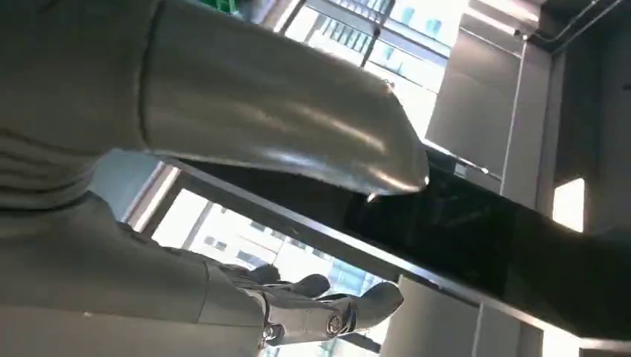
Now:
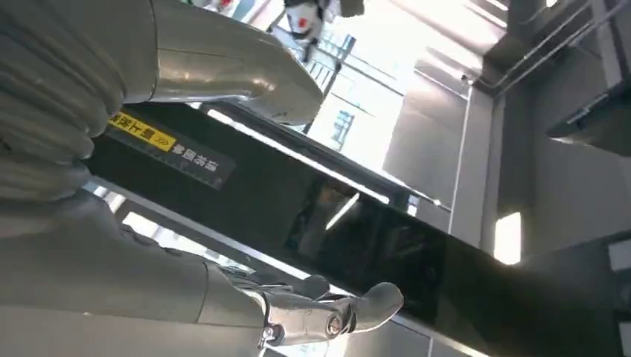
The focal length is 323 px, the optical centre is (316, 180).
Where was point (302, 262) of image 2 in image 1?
[361, 232]
